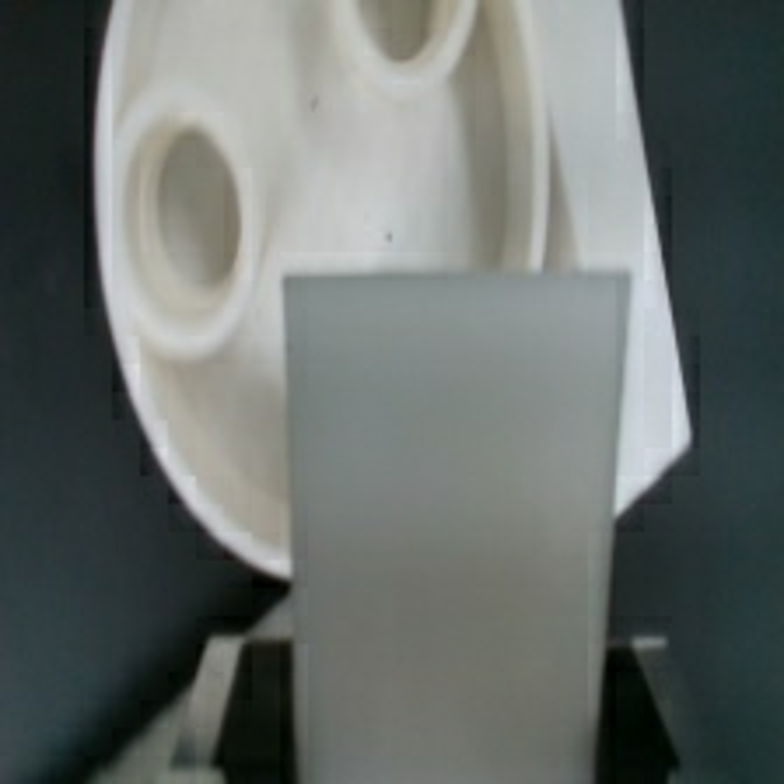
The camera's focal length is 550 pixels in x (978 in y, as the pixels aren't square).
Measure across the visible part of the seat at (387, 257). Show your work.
Real size ≈ 13.1 cm
Edges: (105, 304), (651, 214)
Size in the image = sqrt((651 - 105)^2 + (304 - 214)^2) = 553 px
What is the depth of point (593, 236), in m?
0.14
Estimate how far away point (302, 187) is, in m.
0.15
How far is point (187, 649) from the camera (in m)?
0.16
